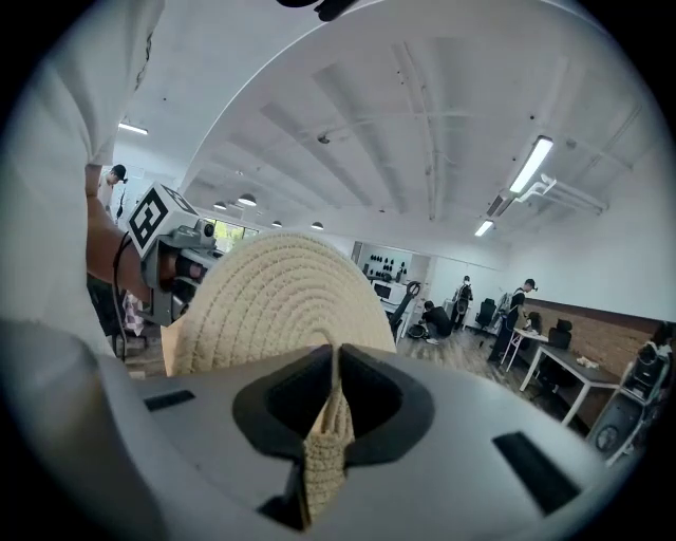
Operator: For this image, determine the depth of pixel (447,209).
Robot: approximately 4.08 meters
Operator: 5 meters — is pixel (259,138) closer than that to the camera? Write 1 for yes and 0 for no.
Robot: 1
Operator: Find the distance between pixel (448,165) and the camera.
Robot: approximately 2.38 meters
Operator: Distance of pixel (449,325) from the lens?
Robot: approximately 2.83 meters
Operator: What depth does the camera see pixel (255,144) at?
Robot: approximately 3.20 meters
